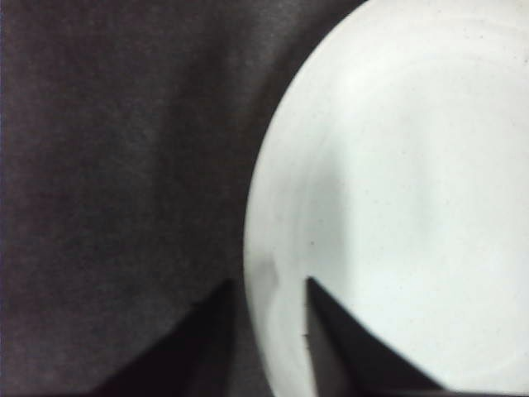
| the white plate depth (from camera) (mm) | 148 |
